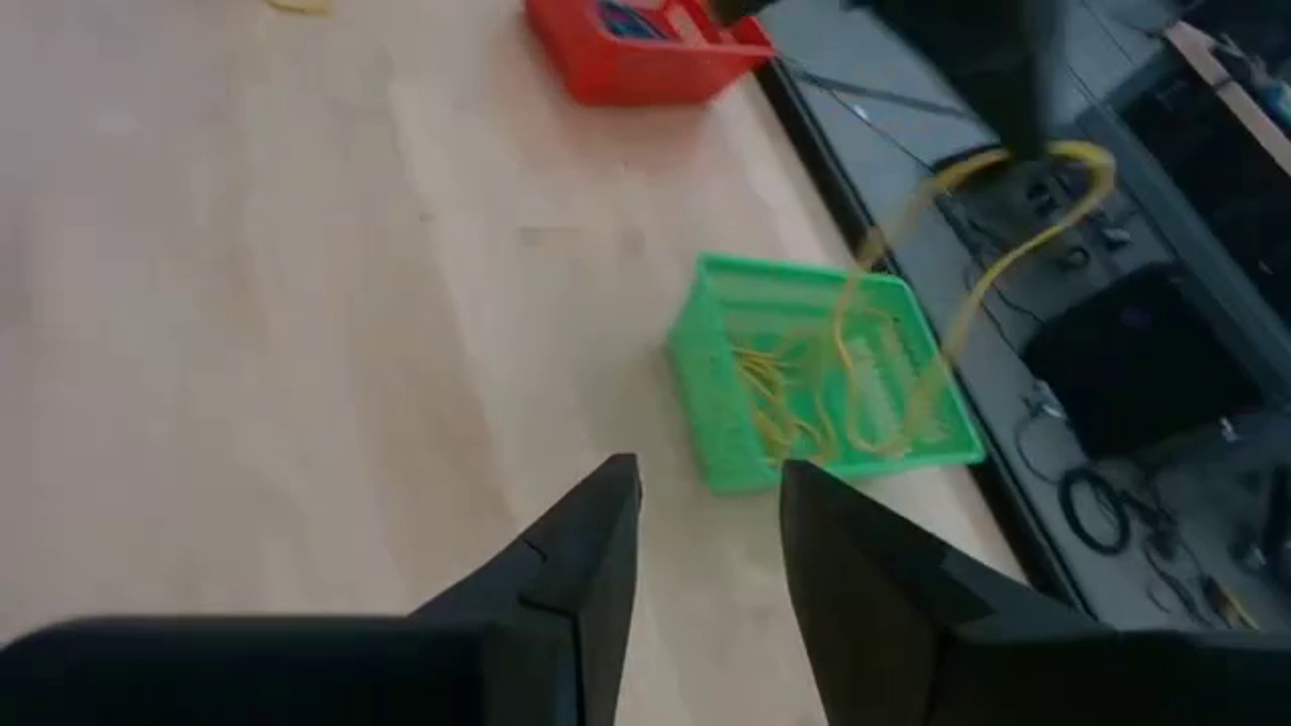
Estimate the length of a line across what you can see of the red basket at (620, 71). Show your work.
Actual size ≈ 14.9 cm
Edge pixels: (549, 52), (773, 52)
Apparent size = 773 - 549 = 224 px
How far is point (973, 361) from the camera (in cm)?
219.4
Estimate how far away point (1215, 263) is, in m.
2.08
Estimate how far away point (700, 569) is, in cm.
29.5
